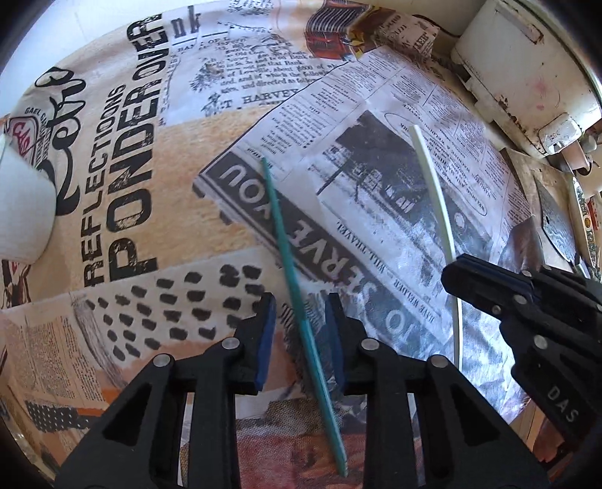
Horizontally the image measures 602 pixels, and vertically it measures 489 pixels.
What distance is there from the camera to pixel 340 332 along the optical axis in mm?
84

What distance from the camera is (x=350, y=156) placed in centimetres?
15.5

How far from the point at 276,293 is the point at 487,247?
0.615 ft

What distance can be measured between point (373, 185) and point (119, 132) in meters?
0.21

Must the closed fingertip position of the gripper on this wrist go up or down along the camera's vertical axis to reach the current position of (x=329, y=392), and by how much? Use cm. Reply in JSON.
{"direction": "down", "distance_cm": 5.6}

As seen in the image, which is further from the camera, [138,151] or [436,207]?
[138,151]

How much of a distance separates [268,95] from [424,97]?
17.4 centimetres

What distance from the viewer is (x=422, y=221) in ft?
0.50

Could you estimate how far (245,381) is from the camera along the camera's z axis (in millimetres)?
67

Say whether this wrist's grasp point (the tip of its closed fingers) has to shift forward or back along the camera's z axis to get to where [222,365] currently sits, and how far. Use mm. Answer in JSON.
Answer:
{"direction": "back", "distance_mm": 62}

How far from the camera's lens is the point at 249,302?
0.409 feet

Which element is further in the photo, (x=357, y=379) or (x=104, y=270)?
(x=104, y=270)

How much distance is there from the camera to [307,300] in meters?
0.13

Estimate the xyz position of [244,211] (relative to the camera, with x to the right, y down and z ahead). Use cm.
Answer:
(-3.4, -1.9, 13.7)

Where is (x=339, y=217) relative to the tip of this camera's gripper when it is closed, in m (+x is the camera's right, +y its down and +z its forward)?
(0.024, -0.050, 0.012)

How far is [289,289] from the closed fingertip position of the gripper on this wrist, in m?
0.01

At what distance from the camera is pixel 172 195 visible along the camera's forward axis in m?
0.13

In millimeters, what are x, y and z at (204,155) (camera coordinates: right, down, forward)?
(-67, -60, 141)

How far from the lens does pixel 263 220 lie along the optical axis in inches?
5.38

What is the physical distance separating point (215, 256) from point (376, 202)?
0.11 meters

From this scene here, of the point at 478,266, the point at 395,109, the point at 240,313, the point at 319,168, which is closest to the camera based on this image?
the point at 478,266

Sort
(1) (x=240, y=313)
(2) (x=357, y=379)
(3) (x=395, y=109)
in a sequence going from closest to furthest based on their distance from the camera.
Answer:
(2) (x=357, y=379) → (1) (x=240, y=313) → (3) (x=395, y=109)

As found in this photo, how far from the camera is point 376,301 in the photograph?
135mm

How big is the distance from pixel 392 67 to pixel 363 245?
0.758 feet

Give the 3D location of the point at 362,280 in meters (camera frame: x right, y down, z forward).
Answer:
(0.037, 0.023, 0.136)

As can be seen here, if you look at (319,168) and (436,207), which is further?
(319,168)

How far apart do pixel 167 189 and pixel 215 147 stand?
0.142 feet
